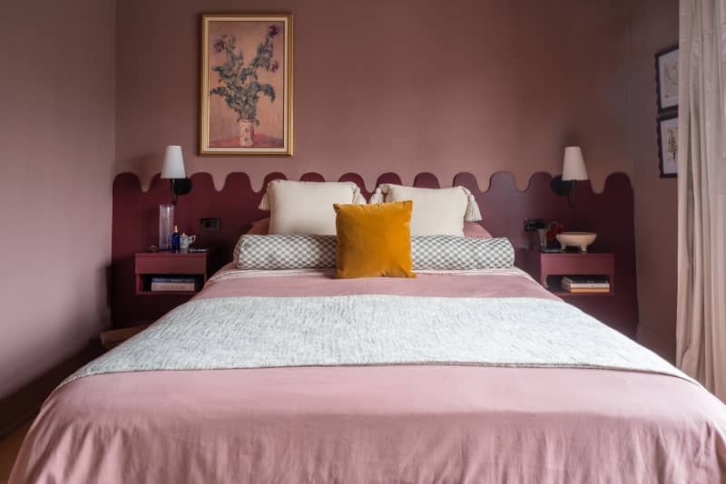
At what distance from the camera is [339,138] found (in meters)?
3.40

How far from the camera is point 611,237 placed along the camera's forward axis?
3393 millimetres

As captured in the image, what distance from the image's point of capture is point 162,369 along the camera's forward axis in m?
1.19

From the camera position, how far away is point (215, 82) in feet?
11.1

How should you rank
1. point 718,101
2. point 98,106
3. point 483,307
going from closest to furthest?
point 483,307 < point 718,101 < point 98,106

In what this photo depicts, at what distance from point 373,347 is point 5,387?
1.97m

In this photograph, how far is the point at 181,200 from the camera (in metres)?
3.40

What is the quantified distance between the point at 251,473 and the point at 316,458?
130mm

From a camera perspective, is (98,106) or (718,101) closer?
(718,101)

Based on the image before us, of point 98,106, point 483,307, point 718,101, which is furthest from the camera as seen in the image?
point 98,106

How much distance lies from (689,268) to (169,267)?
2.88 metres

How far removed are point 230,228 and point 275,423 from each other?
252cm

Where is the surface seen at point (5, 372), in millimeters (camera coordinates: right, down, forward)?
(-1623, 592, 2328)

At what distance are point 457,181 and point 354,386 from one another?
248cm

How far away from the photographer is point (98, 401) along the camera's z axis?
1.07 meters

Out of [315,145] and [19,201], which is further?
[315,145]

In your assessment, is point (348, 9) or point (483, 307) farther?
point (348, 9)

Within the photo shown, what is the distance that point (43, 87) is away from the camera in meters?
2.57

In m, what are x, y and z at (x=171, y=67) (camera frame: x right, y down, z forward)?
(-1.27, -1.16, 3.39)

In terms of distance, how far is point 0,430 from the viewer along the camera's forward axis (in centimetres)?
228

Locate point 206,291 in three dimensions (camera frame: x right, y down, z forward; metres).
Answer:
(-0.67, 0.21, 2.21)

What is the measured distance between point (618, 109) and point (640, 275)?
3.60ft

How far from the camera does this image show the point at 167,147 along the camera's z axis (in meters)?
3.26
